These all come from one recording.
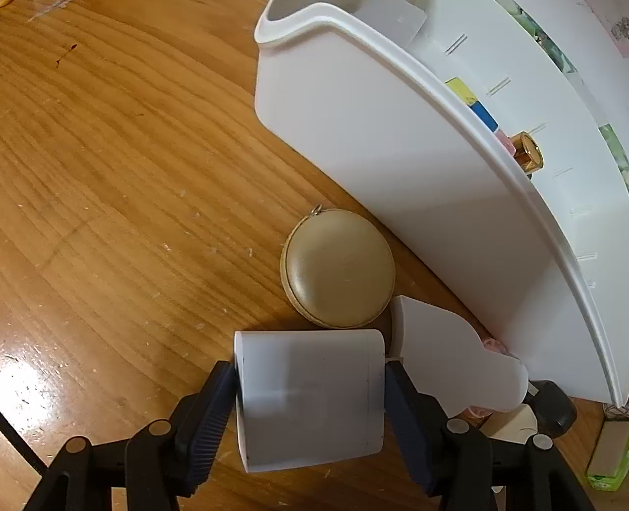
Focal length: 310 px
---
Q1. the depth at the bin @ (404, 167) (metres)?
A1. It's about 0.113 m away.

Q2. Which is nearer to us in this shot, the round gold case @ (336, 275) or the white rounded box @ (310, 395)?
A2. It looks like the white rounded box is nearer.

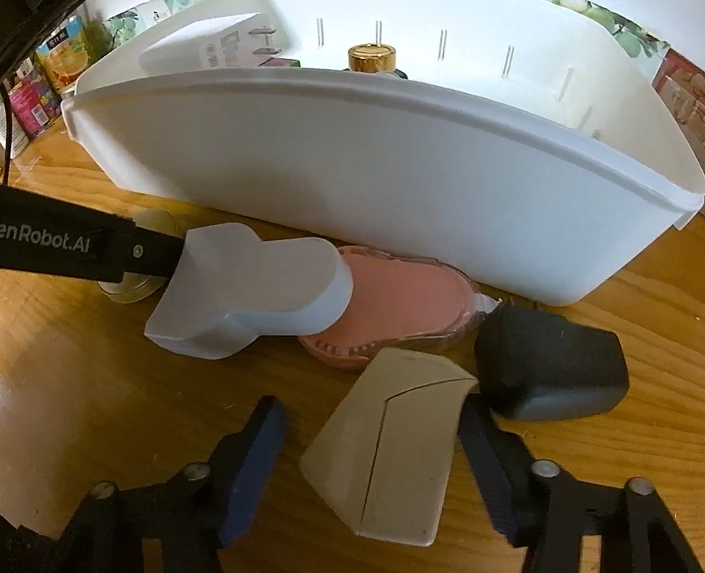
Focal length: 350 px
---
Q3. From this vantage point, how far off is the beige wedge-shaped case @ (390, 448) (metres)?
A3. That's 0.092 m.

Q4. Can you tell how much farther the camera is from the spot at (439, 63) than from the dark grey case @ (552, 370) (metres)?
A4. About 0.164 m.

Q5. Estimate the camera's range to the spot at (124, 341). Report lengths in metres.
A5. The spot at (124, 341) sits about 0.140 m away.

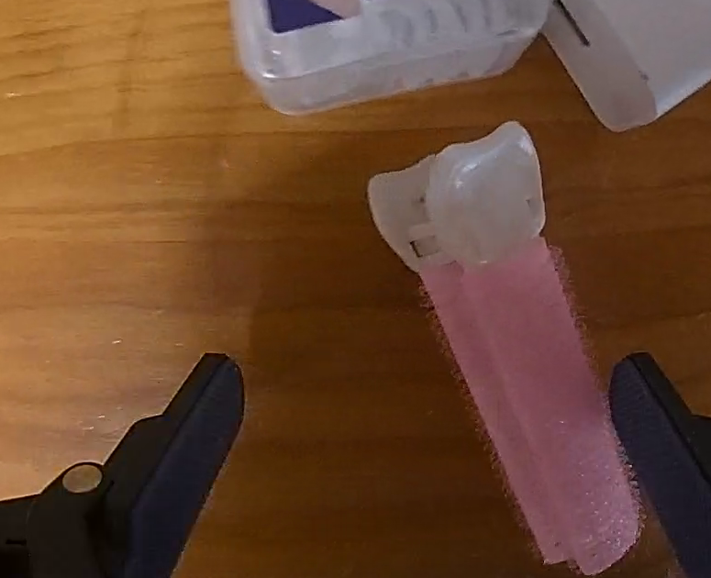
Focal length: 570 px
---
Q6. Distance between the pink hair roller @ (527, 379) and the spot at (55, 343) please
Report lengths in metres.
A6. About 0.121 m.

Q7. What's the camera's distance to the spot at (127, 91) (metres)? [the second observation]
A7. About 0.104 m.

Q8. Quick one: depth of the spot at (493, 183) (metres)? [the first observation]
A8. Its depth is about 0.089 m.

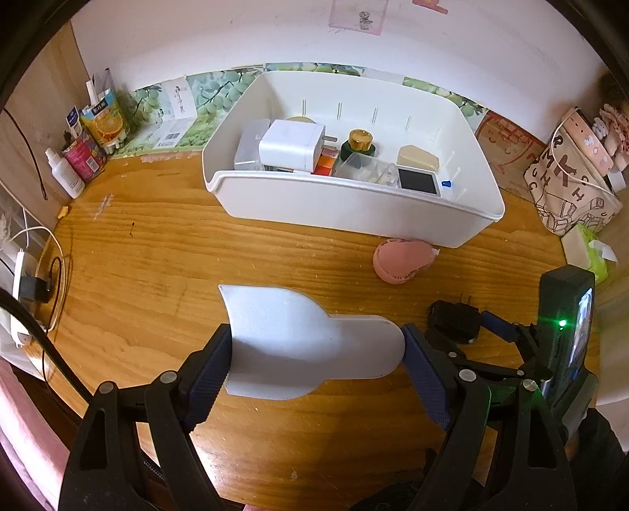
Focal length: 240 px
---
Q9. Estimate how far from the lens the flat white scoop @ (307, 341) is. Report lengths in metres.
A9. Looks like 0.099 m.

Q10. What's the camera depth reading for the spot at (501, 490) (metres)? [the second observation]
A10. Close to 0.069 m.

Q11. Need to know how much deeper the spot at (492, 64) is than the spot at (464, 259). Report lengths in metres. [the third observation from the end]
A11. Close to 0.110 m.

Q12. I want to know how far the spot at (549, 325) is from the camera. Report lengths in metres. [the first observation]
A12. 0.119 m or so.

